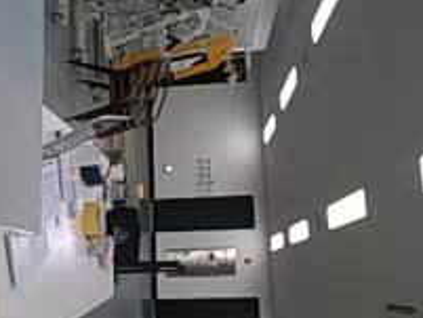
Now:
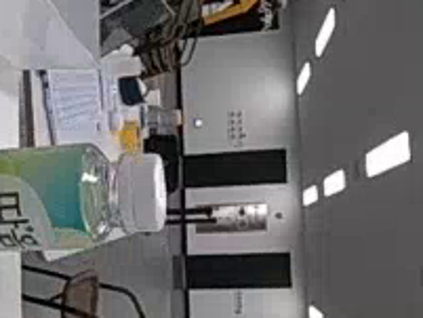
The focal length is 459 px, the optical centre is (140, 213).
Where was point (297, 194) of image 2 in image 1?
[265, 240]
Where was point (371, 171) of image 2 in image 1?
[332, 224]
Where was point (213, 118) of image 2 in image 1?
[183, 165]
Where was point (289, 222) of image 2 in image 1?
[257, 267]
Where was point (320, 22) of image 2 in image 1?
[284, 79]
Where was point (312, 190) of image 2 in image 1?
[279, 237]
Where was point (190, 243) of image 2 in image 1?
[160, 288]
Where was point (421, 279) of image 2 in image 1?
out of view
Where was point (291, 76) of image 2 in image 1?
[258, 126]
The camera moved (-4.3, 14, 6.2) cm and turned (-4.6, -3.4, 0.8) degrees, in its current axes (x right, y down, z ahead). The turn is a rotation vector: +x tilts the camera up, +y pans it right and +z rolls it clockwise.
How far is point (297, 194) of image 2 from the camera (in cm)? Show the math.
Same point in image 1: (265, 240)
Lens distortion: small
Corrected for the turn = (265, 240) rotated by (4.6, 3.4, -0.8) degrees = (295, 201)
Shift in y = 201 - 194 = 7 px, too small to triangulate
Estimated depth ~ 851.7 cm
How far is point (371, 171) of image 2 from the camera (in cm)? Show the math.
Same point in image 1: (332, 224)
Lens distortion: small
Corrected for the turn = (332, 224) rotated by (4.6, 3.4, -0.8) degrees = (365, 184)
Shift in y = 184 - 171 = 13 px
Pixels from centre = 184 - 213 = -29 px
Depth = (focal length * move down - pixels from centre * move ahead) / shift = (459 * 14 - (-29) * 6.2) / 13 = (6426 - (-179.8)) / 13 = 6605.8 / 13 = 508.1 cm
